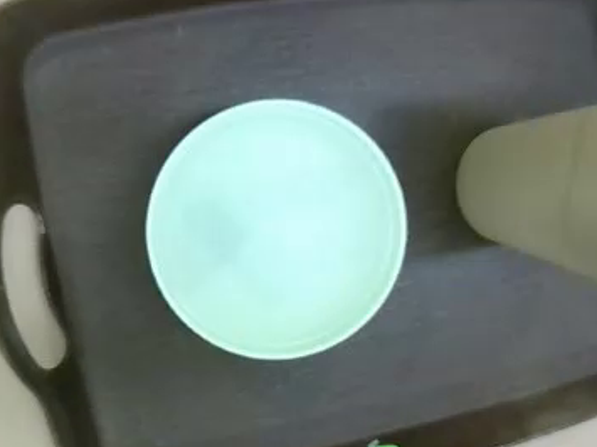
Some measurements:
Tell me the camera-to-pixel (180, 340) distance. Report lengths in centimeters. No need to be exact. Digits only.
31
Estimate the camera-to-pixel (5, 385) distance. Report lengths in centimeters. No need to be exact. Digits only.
30
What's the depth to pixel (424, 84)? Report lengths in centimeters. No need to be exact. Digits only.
33
